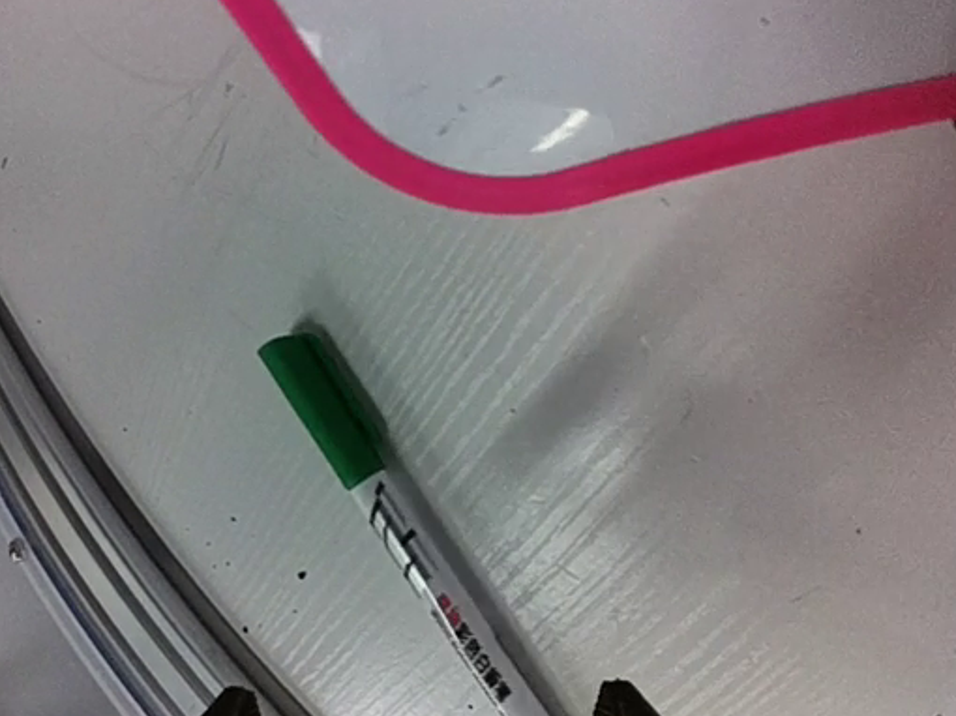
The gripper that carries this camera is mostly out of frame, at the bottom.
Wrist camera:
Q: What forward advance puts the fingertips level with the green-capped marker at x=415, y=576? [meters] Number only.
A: 0.055
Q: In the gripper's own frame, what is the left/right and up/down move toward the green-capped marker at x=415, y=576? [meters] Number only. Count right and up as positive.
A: [-0.005, -0.021]
